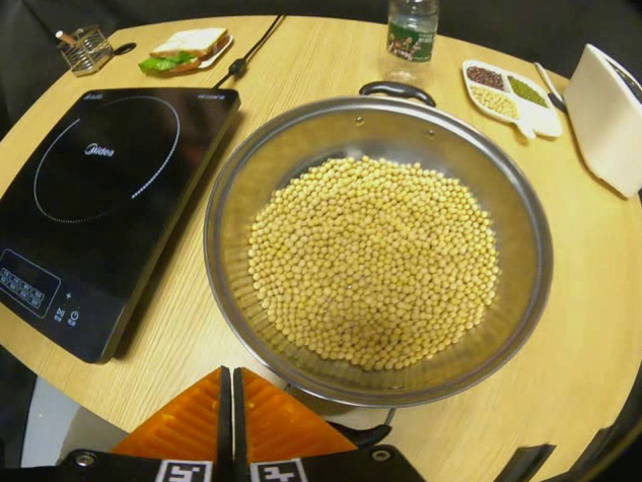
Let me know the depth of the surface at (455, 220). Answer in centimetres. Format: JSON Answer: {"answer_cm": 28.8}
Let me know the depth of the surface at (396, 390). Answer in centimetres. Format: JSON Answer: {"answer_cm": 19.2}
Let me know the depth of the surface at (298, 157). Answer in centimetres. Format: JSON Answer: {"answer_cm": 29.4}
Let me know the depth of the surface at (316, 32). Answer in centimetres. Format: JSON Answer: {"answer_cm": 48.1}
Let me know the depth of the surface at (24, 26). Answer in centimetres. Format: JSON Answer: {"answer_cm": 37.7}
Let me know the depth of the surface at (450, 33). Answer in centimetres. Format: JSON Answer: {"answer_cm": 51.9}
